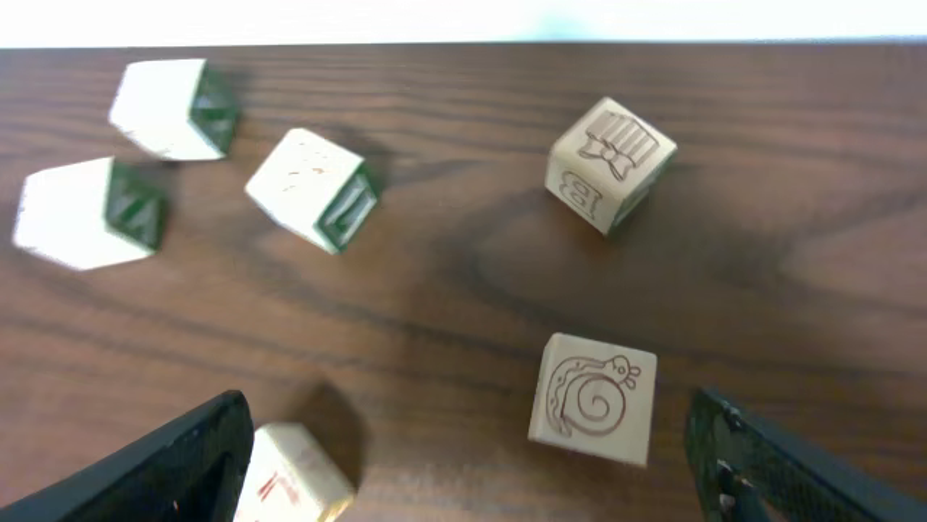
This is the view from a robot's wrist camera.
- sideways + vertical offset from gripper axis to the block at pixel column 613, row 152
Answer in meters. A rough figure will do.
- It's 0.05 meters right and 0.04 meters up.
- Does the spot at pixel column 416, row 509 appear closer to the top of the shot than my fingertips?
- No.
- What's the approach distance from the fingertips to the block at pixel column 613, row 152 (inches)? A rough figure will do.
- Approx. 4 inches.
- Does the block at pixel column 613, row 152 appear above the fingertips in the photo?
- Yes.
